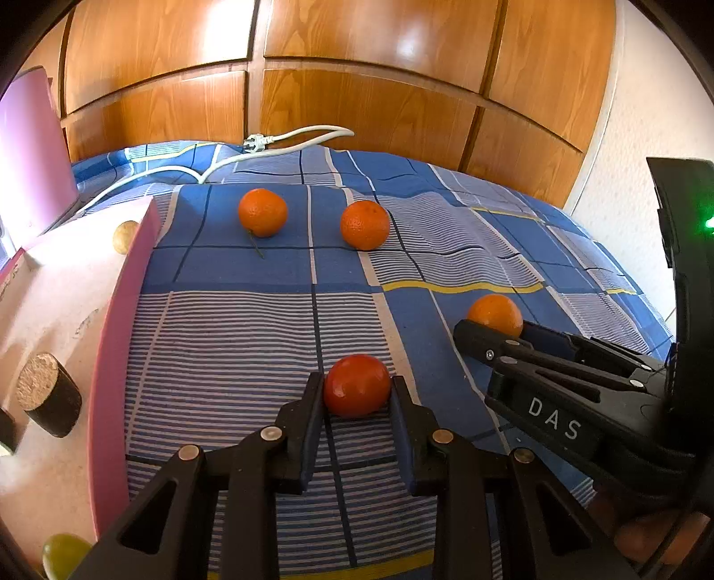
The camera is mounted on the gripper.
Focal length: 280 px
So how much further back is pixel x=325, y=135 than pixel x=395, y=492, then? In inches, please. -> approximately 5.4 in
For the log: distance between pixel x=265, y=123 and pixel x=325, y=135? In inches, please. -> approximately 7.6 in
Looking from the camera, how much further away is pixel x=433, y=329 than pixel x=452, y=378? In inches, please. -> approximately 1.0 in
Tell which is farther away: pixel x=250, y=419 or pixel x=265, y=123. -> pixel x=265, y=123
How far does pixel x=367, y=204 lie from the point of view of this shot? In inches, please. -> approximately 7.8 in
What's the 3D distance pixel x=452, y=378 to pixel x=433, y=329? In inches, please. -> approximately 1.4 in
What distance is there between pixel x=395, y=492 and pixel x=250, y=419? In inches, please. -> approximately 2.6 in
